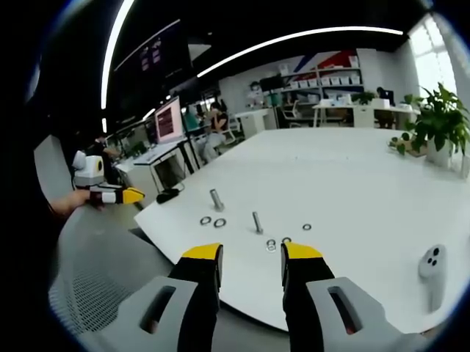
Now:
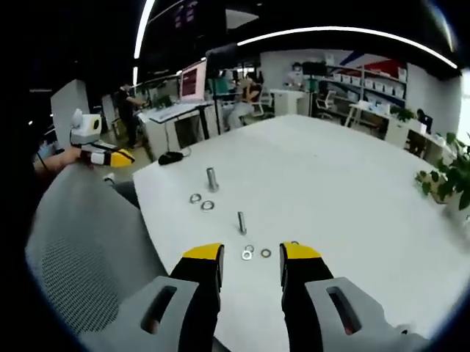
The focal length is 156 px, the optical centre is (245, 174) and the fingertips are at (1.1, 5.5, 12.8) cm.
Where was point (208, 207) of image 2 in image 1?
[221, 224]
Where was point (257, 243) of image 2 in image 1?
[277, 237]
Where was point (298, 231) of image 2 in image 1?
[309, 218]
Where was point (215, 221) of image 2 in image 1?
[231, 233]
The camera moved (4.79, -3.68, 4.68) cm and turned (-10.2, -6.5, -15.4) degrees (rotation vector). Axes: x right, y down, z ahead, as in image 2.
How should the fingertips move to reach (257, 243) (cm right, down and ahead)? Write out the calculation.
Match in image 1: (277, 237)
Lens distortion: small
Corrected for the turn = (277, 237) rotated by (10.2, 6.5, 15.4) degrees = (279, 216)
Parallax in y = 216 − 243 = -27 px
Pixels from centre = 216 − 174 = 42 px
Depth = (focal length × move down − pixels from centre × move ahead) / parallax = (156 × (-3.68) − 42 × 4.68) / (-27) = (-574.08 − 196.56) / (-27) = -770.64 / (-27) = 28.5 cm
Right of the camera ≈ 2.4 cm
Down from the camera ≈ 13.7 cm
From the fingertips = (right, down, depth) − fingertips = (2.4, 13.7, 28.5) − (1.1, 5.5, 12.8) = (1.3, 8.2, 15.7) cm
Between the fingers? no
